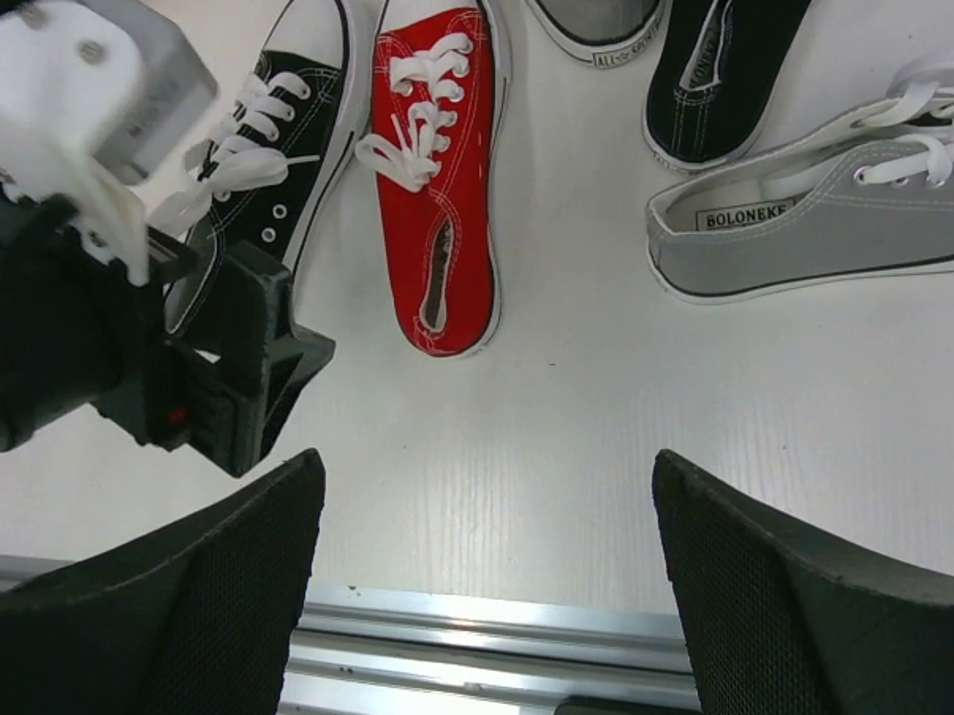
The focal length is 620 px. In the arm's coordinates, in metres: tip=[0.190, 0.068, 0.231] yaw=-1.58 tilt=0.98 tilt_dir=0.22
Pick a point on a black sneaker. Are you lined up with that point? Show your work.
Black sneaker: pixel (728, 38)
Where the gripper would land if lowered straight down: (609, 436)
Offset right in the image ≈ 0.069 m
Offset up in the image ≈ 0.193 m
Image right, in the arm's axes = (cos(yaw), sin(yaw)) = (cos(-1.58), sin(-1.58)) = (-0.009, -1.000)
Image up, in the arm's axes = (-sin(yaw), cos(yaw)) = (1.000, -0.009)
Move = offset right × image right + offset up × image up = 0.069 × (-0.009, -1.000) + 0.193 × (1.000, -0.009) = (0.192, -0.071) m
Goal = tip + move = (0.190, 0.068) + (0.192, -0.071) = (0.382, -0.003) m
Length of the move = √(0.192² + (-0.071)²) = 0.205 m
Lined up (within 0.02 m)? 0.205 ≥ 0.02, so no
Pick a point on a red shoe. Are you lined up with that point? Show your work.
Red shoe: pixel (440, 86)
Where the gripper would land if lowered straight down: (609, 436)
Offset right in the image ≈ -0.084 m
Offset up in the image ≈ 0.199 m
Image right, in the arm's axes = (cos(yaw), sin(yaw)) = (cos(-1.58), sin(-1.58)) = (-0.009, -1.000)
Image up, in the arm's axes = (-sin(yaw), cos(yaw)) = (1.000, -0.009)
Move = offset right × image right + offset up × image up = -0.084 × (-0.009, -1.000) + 0.199 × (1.000, -0.009) = (0.200, 0.082) m
Goal = tip + move = (0.190, 0.068) + (0.200, 0.082) = (0.390, 0.150) m
Length of the move = √(0.200² + 0.082²) = 0.216 m
Lined up (within 0.02 m)? 0.216 ≥ 0.02, so no
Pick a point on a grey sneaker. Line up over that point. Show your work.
Grey sneaker: pixel (886, 190)
Where the gripper would land if lowered straight down: (609, 436)
Offset right in the image ≈ 0.132 m
Offset up in the image ≈ 0.109 m
Image right, in the arm's axes = (cos(yaw), sin(yaw)) = (cos(-1.58), sin(-1.58)) = (-0.009, -1.000)
Image up, in the arm's axes = (-sin(yaw), cos(yaw)) = (1.000, -0.009)
Move = offset right × image right + offset up × image up = 0.132 × (-0.009, -1.000) + 0.109 × (1.000, -0.009) = (0.108, -0.133) m
Goal = tip + move = (0.190, 0.068) + (0.108, -0.133) = (0.298, -0.065) m
Length of the move = √(0.108² + (-0.133)²) = 0.171 m
Lined up to begin with (within 0.02 m)? 0.171 ≥ 0.02, so no
